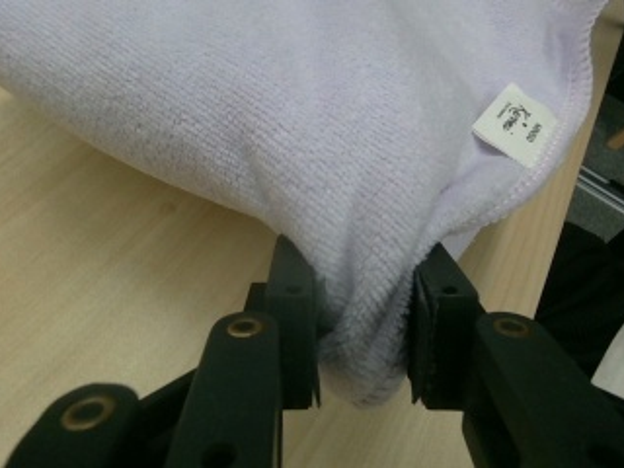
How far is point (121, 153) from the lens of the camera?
0.101 m

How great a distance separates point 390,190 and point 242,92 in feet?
0.126

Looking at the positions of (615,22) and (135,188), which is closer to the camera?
(135,188)

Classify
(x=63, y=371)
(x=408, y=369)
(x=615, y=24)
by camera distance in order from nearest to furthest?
(x=408, y=369), (x=63, y=371), (x=615, y=24)

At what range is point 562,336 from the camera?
0.244 metres

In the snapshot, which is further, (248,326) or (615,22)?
(615,22)

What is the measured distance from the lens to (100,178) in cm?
16.7

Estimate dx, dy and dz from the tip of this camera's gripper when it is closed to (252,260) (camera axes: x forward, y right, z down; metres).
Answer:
(0.052, -0.033, 0.003)

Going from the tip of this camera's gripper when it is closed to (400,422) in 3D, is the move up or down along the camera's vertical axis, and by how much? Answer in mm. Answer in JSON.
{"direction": "down", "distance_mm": 60}

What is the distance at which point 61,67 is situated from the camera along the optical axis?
9.2 centimetres

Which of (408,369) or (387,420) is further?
(387,420)

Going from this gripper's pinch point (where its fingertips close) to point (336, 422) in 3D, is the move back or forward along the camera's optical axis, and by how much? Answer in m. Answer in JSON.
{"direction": "forward", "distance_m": 0.033}

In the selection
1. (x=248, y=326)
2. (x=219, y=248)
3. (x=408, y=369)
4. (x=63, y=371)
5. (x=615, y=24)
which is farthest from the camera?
(x=615, y=24)

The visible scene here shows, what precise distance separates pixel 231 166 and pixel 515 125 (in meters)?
0.093

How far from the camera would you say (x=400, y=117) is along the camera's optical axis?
96 mm

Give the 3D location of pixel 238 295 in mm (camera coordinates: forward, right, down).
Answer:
(159, -27, 23)

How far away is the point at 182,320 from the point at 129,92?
8.5 cm

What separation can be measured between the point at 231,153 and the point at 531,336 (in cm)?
6.8

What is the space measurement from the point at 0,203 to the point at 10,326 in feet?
0.154

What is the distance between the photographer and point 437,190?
3.77 inches

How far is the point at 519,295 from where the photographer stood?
0.610 feet

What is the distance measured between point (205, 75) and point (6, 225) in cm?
10.9

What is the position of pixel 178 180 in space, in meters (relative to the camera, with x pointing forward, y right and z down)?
(0.105, -0.033, -0.013)

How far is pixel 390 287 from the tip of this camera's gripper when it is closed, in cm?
2.6

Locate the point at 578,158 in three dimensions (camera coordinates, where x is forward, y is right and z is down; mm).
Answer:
(235, 149, -42)

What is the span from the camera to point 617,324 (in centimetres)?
25.4

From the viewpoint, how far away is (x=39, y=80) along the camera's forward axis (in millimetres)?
93
